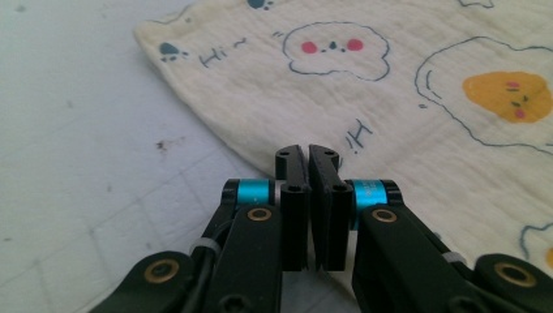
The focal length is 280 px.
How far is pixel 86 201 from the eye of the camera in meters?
0.112

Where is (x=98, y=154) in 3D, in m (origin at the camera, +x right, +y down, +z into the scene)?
(-0.077, 0.000, 0.122)

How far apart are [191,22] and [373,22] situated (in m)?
0.107

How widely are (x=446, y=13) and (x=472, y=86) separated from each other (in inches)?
2.29

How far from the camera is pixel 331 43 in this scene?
0.154m

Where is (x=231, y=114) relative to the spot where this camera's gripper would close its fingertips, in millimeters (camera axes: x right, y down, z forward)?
(-31, -26, 19)

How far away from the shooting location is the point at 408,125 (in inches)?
4.93

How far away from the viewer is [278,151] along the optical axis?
96 millimetres

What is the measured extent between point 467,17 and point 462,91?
0.200 feet

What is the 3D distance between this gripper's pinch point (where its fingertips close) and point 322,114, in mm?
33

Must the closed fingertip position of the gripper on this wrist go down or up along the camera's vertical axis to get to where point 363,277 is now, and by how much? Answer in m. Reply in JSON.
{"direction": "down", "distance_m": 0.024}

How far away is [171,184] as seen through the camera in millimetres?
114

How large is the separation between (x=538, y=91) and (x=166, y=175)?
0.572 ft

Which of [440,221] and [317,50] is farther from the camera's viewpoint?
[317,50]

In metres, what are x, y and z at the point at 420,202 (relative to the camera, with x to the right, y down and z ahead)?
(0.055, 0.018, 0.107)

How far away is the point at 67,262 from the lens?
100 millimetres

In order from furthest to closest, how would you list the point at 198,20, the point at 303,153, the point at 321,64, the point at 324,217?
the point at 198,20 > the point at 321,64 > the point at 303,153 > the point at 324,217

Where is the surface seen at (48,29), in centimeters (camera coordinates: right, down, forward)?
(-13.7, -7.6, 16.9)

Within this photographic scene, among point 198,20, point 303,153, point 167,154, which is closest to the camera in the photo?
point 303,153

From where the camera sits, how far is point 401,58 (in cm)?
14.7

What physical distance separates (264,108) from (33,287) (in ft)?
0.357

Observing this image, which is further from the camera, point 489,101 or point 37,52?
point 37,52

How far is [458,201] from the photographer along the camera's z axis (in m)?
0.107

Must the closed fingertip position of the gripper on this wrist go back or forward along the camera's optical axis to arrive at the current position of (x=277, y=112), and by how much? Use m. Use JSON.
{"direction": "forward", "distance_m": 0.019}

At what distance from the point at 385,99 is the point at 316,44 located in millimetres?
50

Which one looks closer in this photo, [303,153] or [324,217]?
[324,217]

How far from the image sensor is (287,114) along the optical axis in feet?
0.429
